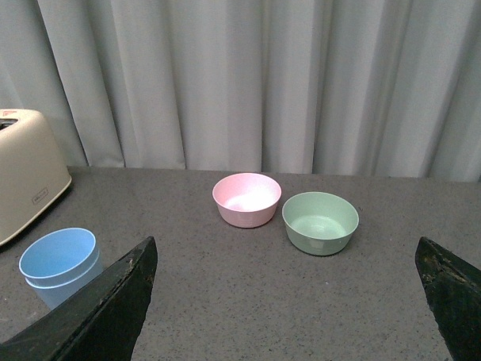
what's the in-plane offset to the blue cups at (x=60, y=264) from the tool tip's line
9.7 in to the left; 8.6 in down

